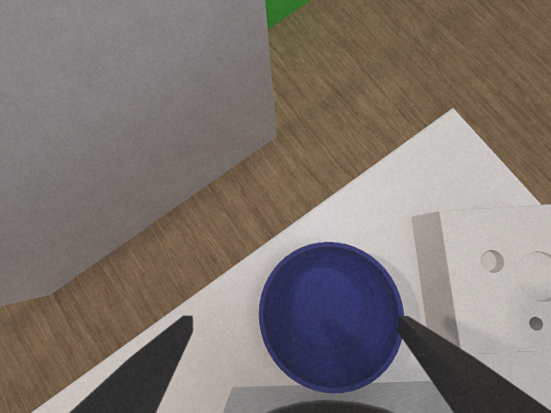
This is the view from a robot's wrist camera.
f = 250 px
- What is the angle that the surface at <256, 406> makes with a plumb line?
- 0 deg
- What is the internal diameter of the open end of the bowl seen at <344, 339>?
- 9.8cm
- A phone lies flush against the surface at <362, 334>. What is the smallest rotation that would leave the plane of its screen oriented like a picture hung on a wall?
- 42 deg
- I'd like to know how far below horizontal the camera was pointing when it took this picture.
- 82 deg
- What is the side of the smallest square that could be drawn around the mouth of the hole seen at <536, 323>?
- 0.9cm
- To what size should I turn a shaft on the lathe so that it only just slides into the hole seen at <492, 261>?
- 1.6cm
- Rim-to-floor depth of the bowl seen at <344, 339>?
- 3.4cm
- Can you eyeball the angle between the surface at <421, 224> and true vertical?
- 0 deg
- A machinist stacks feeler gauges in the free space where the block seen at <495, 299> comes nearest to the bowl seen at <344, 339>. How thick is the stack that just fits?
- 3.4cm
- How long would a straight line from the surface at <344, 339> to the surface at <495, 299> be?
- 11.2cm
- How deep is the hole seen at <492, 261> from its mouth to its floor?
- 0.7cm
